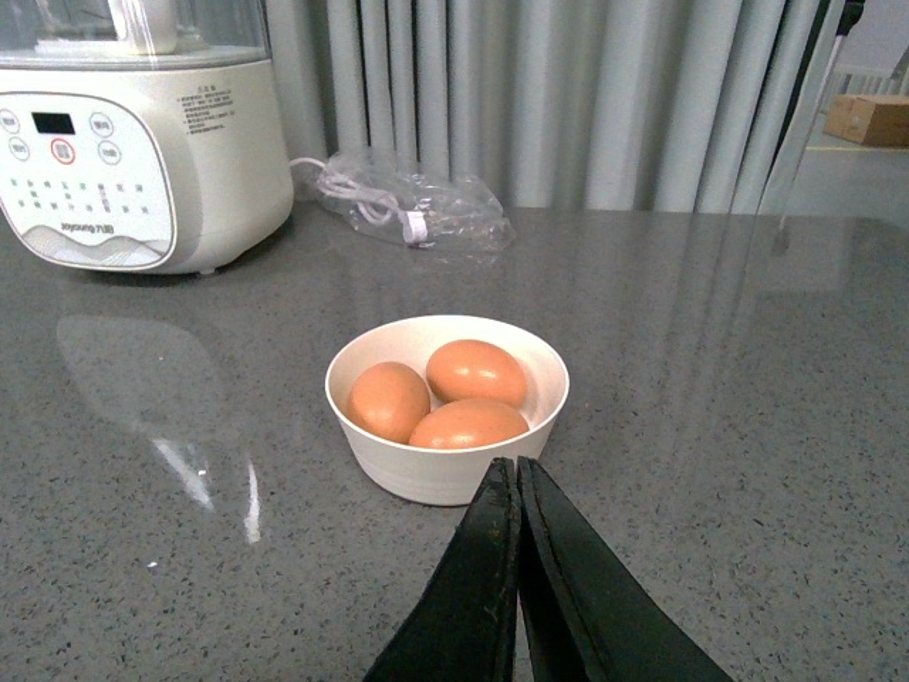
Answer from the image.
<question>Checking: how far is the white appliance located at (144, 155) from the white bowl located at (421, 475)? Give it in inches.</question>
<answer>13 in.</answer>
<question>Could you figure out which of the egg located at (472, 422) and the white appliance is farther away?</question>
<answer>The white appliance.</answer>
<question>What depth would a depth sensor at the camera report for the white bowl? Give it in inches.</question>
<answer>10 in.</answer>
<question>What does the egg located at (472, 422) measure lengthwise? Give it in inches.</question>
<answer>2 in.</answer>
